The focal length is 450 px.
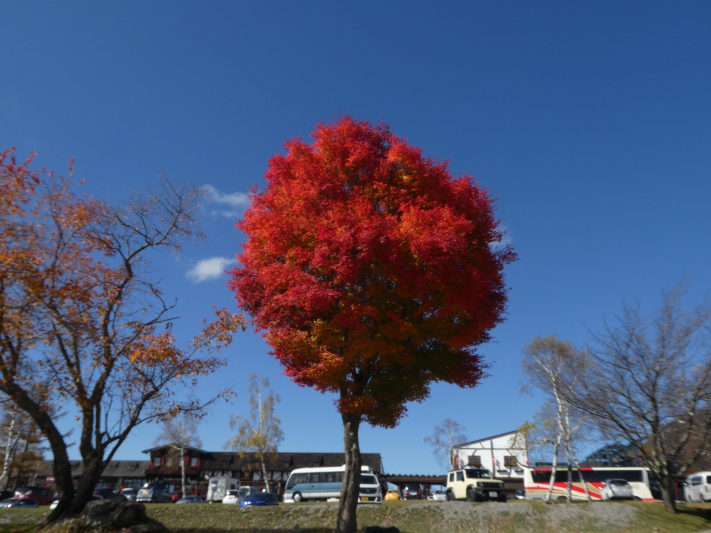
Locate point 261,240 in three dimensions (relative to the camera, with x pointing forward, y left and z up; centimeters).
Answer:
(1391, 291, 82)

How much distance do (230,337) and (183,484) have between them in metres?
41.4

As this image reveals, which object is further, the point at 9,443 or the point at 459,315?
the point at 9,443

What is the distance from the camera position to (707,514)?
20.0m

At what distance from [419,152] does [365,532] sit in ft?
37.4

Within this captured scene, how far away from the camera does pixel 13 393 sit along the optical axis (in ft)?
35.6

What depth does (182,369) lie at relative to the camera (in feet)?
39.4

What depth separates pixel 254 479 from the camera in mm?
53469

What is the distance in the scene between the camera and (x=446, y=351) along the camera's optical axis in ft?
45.8

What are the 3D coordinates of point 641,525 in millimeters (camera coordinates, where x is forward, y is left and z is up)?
(17938, -11404, -10340)

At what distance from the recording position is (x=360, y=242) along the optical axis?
37.9 feet

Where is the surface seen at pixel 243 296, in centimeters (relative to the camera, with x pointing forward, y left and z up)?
(1434, 357, -95)

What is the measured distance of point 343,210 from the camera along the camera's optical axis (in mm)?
12828

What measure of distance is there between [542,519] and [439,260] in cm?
1425

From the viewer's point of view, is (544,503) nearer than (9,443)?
Yes

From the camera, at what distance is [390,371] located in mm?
14477

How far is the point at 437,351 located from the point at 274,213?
21.8 ft

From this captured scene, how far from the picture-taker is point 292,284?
1248 centimetres

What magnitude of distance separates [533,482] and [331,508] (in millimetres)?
23109

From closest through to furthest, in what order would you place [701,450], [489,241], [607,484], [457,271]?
[457,271], [489,241], [701,450], [607,484]

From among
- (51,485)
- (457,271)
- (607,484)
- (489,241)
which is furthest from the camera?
(51,485)

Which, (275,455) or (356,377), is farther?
(275,455)

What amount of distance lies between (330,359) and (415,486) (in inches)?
1871
